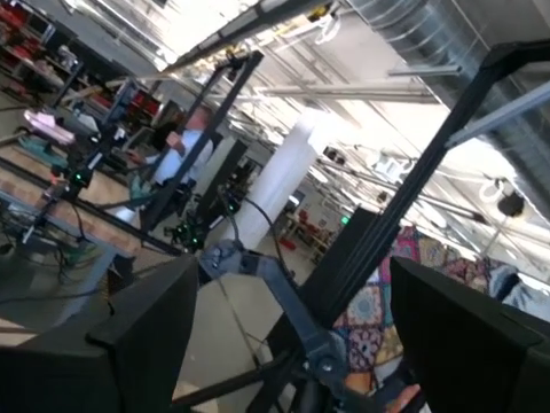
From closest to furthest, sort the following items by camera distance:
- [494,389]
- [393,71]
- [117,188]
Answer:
[494,389] → [117,188] → [393,71]

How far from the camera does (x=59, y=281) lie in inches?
93.91

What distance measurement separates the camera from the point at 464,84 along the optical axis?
8.244 feet

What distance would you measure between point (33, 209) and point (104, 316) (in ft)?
5.417

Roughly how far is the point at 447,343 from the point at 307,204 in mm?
4779

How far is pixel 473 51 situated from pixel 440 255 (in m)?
1.510

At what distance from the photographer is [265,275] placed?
0.678 m

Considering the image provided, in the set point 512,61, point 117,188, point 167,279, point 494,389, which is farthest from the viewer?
point 117,188

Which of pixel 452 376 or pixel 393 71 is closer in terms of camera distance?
pixel 452 376

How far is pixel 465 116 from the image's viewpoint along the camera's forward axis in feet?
2.531

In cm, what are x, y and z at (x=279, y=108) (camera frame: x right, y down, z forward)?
(5.3, -139.2, 528.9)

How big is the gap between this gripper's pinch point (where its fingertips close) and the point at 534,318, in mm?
57

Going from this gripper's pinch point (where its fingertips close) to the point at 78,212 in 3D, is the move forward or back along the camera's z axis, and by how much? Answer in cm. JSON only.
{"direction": "forward", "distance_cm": 144.1}

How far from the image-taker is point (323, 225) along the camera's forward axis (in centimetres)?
473.2

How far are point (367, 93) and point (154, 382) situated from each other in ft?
13.964

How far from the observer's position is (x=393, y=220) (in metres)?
0.788

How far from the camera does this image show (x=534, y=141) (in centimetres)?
293.2

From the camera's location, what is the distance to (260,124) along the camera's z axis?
529.6cm

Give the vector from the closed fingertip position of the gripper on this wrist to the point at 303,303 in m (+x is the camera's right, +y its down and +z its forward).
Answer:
(0.043, 0.155, 0.562)

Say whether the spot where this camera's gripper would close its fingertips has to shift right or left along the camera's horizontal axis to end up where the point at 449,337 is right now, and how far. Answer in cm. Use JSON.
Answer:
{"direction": "right", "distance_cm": 2.9}

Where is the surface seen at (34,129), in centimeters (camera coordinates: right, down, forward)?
(-120.3, -38.8, 181.9)

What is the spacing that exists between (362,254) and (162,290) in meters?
0.753

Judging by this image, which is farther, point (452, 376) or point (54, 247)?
point (54, 247)

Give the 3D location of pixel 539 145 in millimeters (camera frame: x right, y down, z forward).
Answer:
(2082, -484, 2955)

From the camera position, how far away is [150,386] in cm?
7.2

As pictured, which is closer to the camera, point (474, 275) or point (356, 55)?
point (474, 275)

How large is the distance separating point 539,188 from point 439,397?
3909mm
